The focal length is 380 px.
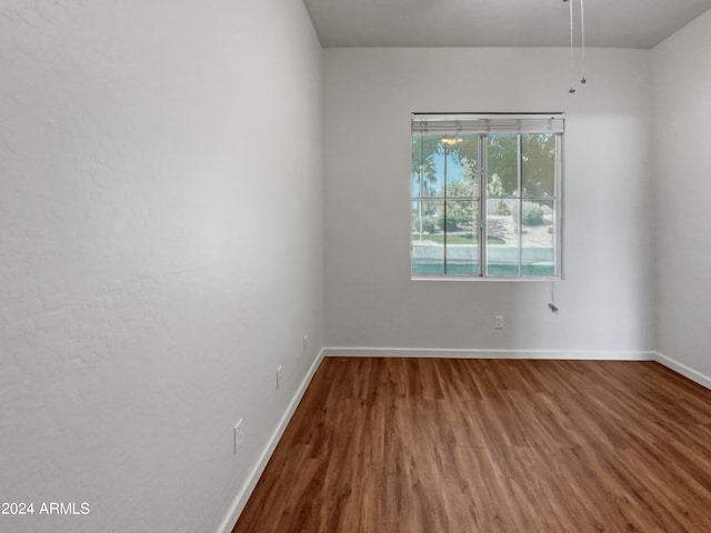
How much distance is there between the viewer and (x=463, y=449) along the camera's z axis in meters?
2.12

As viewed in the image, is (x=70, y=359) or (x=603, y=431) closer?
(x=70, y=359)

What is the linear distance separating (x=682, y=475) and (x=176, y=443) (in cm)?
236

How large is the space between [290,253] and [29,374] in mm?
1895

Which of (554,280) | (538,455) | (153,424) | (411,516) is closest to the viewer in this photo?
(153,424)

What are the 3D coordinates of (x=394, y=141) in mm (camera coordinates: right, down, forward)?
(382, -1212, 3676)

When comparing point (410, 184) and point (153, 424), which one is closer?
point (153, 424)

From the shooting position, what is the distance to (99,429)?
2.74 ft

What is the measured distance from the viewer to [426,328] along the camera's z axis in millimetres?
3742

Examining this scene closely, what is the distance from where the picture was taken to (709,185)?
2.99 meters

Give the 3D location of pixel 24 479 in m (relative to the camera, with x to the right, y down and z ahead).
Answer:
(-0.57, 0.37, 0.66)

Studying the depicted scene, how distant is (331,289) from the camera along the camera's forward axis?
375cm

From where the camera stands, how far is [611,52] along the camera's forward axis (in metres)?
3.58

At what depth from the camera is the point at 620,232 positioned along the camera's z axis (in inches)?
142

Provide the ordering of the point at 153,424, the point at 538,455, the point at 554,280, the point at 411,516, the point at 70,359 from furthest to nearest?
the point at 554,280 → the point at 538,455 → the point at 411,516 → the point at 153,424 → the point at 70,359

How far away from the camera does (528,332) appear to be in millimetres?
3688

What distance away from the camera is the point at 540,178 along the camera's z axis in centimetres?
373

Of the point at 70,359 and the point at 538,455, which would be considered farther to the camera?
the point at 538,455

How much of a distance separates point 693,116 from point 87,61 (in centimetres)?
415

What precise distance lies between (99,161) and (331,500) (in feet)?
5.35

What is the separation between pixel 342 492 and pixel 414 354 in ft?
6.83

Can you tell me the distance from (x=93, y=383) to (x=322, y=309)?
288 cm

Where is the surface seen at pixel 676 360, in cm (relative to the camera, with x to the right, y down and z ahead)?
(286, 84, 338)
